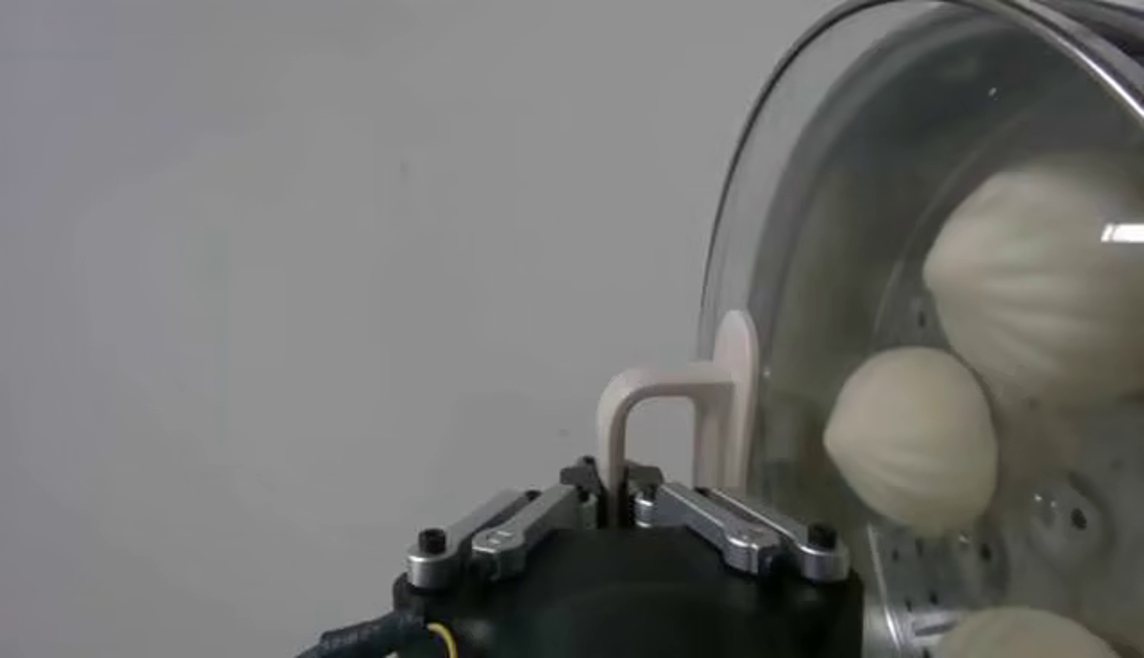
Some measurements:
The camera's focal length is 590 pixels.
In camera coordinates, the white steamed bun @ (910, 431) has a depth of 0.239 m.
